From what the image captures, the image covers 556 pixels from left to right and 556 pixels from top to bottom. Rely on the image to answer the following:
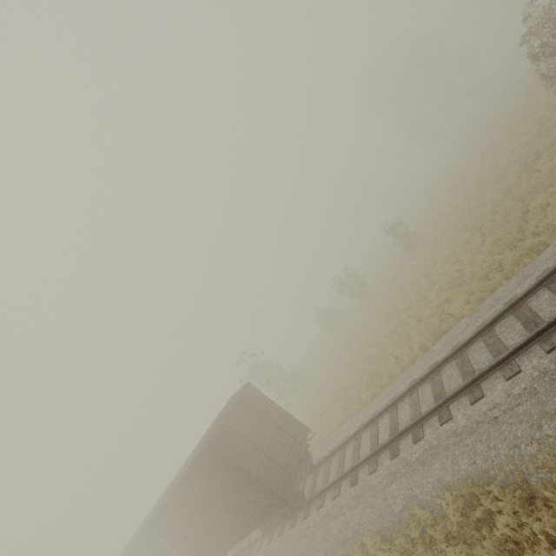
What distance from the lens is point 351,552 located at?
7977 millimetres

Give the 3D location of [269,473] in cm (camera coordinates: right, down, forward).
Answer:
(-32, 749, 1062)

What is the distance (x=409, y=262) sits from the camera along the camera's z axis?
21.8 meters

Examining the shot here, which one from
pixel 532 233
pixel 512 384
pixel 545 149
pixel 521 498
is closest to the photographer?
pixel 521 498

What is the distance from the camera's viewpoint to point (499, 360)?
22.4 ft

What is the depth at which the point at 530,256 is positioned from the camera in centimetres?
905

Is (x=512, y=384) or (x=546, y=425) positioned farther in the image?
(x=512, y=384)

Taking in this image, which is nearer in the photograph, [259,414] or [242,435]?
[242,435]

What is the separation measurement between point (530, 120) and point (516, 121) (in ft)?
11.3

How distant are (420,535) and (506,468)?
2.65m

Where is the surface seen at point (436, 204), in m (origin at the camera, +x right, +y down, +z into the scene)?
(14.83, -6.87, 26.00)

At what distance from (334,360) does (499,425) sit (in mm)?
17198

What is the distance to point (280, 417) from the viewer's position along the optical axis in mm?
12773

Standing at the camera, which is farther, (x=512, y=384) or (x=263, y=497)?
(x=263, y=497)

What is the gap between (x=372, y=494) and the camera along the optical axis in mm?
8438

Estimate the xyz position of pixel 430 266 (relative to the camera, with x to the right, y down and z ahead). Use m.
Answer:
(9.45, -0.73, 17.23)

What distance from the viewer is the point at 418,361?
36.3ft

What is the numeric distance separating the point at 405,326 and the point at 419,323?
662 mm

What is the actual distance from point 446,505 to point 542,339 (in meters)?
4.33

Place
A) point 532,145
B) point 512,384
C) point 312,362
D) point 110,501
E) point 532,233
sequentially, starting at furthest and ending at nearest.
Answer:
point 110,501, point 312,362, point 532,145, point 532,233, point 512,384

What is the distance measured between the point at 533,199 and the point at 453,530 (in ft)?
41.6

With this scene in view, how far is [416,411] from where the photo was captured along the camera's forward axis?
8.73 meters

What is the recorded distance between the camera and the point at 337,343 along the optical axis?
83.8ft
